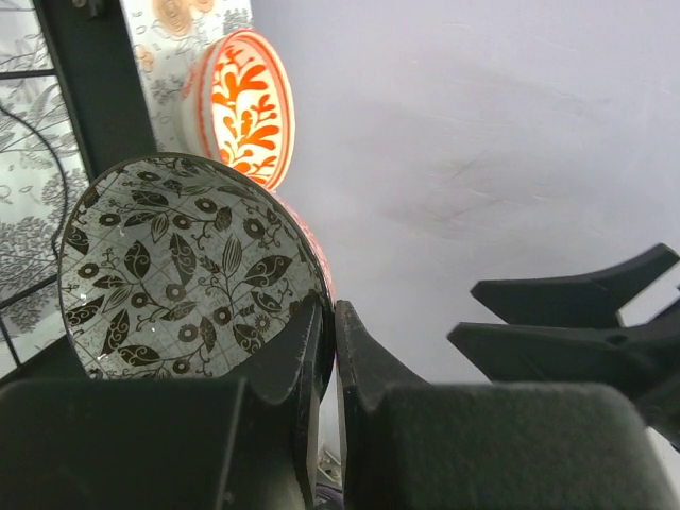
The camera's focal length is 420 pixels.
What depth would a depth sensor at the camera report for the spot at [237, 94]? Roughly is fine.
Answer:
Around 34 cm
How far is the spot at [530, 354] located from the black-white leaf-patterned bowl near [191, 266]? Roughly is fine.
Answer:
Around 17 cm
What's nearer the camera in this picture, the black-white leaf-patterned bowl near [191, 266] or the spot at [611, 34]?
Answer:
The black-white leaf-patterned bowl near [191, 266]
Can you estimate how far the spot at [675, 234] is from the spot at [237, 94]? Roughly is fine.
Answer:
Around 41 cm
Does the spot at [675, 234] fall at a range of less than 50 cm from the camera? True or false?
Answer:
True
